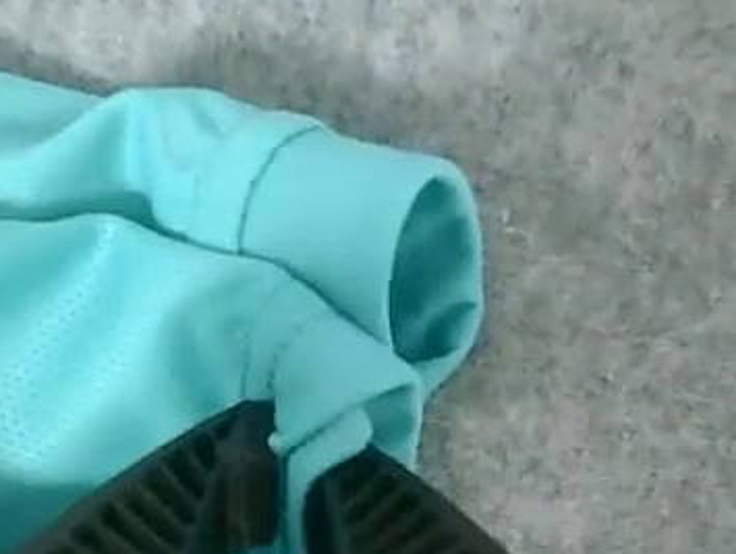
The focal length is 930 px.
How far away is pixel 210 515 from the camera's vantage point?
0.11 metres

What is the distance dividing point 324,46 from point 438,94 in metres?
0.02

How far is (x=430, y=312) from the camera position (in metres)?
0.13

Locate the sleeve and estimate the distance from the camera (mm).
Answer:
(428, 250), 130 mm

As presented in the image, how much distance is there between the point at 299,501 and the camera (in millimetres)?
117

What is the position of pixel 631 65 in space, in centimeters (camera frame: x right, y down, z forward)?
(3.9, -3.1, 14.1)

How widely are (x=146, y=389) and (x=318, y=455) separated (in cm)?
2.6

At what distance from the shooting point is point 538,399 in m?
0.15

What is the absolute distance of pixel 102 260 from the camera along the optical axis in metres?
0.12

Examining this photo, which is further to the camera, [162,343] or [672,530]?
[672,530]

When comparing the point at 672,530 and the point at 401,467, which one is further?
the point at 672,530

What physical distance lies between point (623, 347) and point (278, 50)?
0.230 feet

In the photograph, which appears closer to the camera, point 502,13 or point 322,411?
point 322,411

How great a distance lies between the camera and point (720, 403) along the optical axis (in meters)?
0.15

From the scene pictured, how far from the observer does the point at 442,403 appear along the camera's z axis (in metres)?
0.15

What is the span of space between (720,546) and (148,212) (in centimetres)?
10.7

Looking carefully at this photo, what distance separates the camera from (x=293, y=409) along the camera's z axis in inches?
4.69

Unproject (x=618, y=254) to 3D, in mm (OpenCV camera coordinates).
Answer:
(39, -4, 145)
